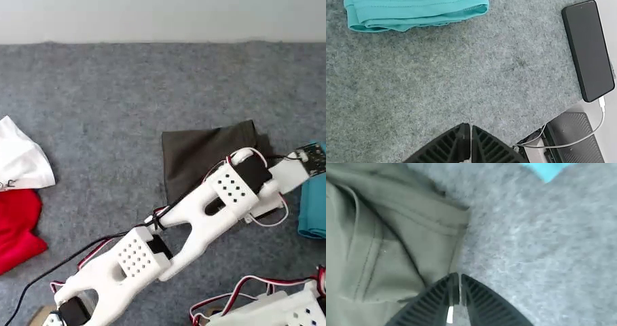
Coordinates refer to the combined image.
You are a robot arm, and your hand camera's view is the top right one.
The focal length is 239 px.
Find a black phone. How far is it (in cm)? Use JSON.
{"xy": [589, 49], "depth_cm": 41.3}
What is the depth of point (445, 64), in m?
0.291
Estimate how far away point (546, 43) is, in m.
0.373
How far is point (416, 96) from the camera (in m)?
0.274
